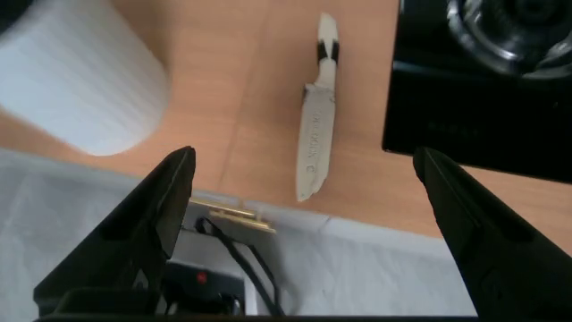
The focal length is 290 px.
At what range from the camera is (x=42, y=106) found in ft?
0.884

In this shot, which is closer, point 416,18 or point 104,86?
point 104,86

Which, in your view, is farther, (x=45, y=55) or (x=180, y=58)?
(x=180, y=58)

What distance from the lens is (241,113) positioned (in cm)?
42.5

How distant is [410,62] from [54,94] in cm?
44.4

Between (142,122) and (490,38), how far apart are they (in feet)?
1.700

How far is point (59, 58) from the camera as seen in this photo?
0.248 metres

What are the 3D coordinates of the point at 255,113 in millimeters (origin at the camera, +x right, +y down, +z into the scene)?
(-43, -68, 424)

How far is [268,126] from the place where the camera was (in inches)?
16.44

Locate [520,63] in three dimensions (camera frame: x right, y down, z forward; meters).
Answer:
(0.350, -0.142, 0.425)

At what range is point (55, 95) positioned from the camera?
266mm

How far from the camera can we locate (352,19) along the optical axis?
0.465 metres

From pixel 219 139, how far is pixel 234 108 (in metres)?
0.052

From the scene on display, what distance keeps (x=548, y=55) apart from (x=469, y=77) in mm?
120

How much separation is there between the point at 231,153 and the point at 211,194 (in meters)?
0.063

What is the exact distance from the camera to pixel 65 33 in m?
0.247

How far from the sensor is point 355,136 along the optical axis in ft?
1.338

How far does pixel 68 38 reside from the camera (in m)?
0.249

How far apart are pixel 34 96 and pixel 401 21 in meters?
0.483

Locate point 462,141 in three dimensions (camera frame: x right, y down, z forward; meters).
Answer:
(0.246, -0.025, 0.399)
